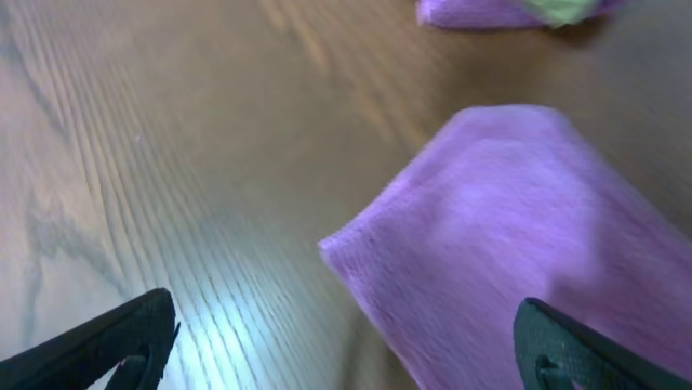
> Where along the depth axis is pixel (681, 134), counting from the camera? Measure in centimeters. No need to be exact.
Approximately 20 centimeters
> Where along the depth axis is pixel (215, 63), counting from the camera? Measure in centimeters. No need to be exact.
Approximately 27 centimeters
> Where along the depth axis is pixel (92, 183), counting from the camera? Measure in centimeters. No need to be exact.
Approximately 24 centimeters
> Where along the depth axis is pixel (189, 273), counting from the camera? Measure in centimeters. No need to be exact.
Approximately 21 centimeters
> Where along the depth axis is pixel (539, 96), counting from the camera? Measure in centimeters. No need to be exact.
Approximately 22 centimeters
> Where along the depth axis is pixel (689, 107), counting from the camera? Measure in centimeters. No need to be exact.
Approximately 20 centimeters
